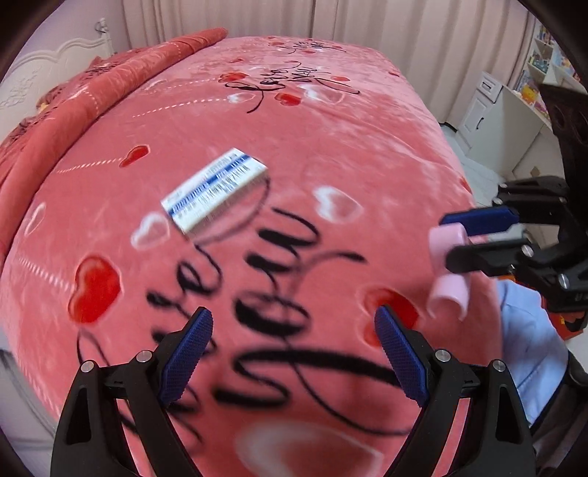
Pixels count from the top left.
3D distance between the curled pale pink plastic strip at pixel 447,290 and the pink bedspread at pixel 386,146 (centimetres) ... 26.9
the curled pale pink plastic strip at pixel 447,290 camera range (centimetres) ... 9.9
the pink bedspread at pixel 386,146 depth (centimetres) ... 29.1
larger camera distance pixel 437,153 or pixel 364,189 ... pixel 437,153
